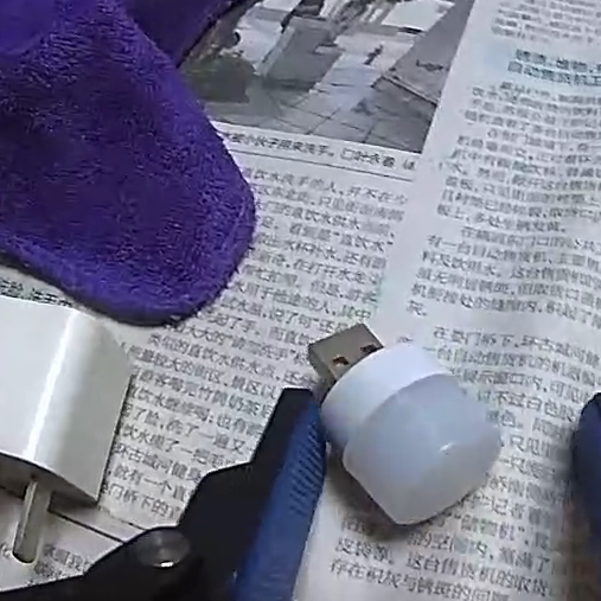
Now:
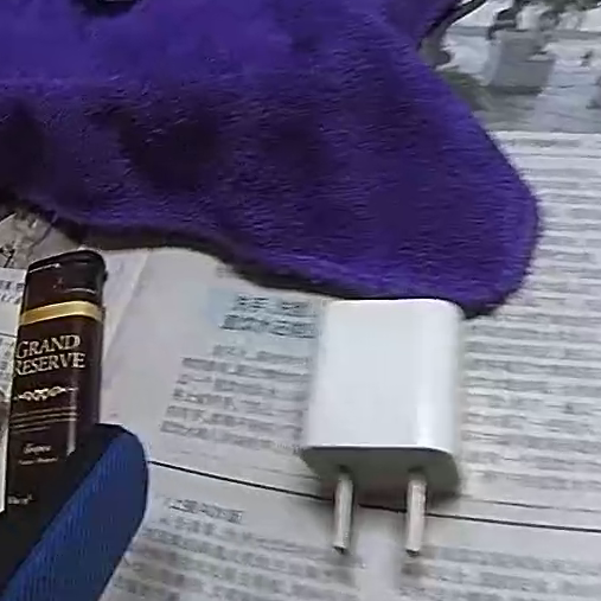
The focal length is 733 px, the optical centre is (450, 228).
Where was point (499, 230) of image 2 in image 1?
[199, 238]
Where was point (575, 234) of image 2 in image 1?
[287, 252]
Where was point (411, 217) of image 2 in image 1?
[117, 212]
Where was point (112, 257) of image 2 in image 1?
out of view
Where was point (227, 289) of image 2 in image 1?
out of view
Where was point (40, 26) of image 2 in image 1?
out of view
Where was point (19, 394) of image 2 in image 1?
out of view
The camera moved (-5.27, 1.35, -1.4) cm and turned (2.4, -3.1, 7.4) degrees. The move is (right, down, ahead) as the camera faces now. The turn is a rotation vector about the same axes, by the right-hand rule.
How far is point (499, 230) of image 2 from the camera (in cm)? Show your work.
Match in image 1: (199, 238)
Lens distortion: too large to triangulate
Depth ≈ 15.9 cm
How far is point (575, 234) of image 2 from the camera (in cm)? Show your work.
Match in image 1: (287, 252)
Lens distortion: small
Without the rotation = (287, 252) rotated by (-2.4, 3.1, -7.4) degrees = (334, 300)
Disparity in x = 334 − 575 = -241 px
Pixels from centre = 334 − 450 = -116 px
Depth = (focal length × move right − pixels from centre × move ahead) / disparity = (733 × (-5.27) − (-116) × (-1.4)) / (-241) = (-3862.91 − 162.4) / (-241) = -4025.31 / (-241) = 16.7 cm
